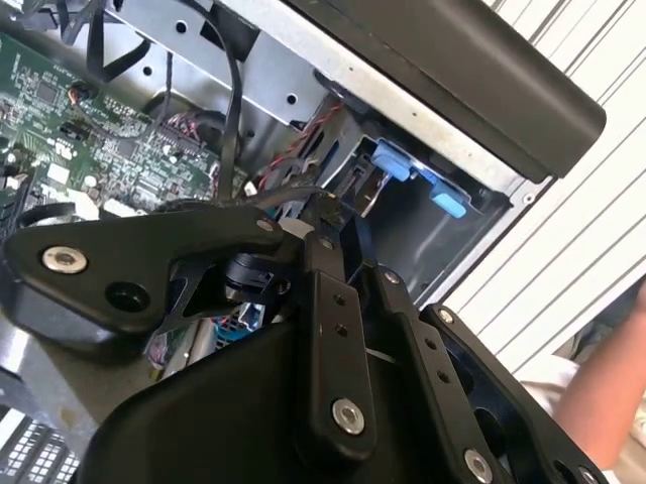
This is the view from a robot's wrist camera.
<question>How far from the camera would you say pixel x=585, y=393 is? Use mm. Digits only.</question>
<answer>555</answer>
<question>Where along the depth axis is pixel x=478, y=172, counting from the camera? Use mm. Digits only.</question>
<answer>156</answer>
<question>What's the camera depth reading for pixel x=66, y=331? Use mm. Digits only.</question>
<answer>62</answer>
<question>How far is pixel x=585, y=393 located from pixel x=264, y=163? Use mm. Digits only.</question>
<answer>554</answer>
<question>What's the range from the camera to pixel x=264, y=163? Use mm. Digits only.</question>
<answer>313</answer>
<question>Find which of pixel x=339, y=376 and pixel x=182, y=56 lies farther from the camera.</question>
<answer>pixel x=182, y=56</answer>
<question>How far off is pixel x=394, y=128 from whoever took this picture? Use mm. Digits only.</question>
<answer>165</answer>
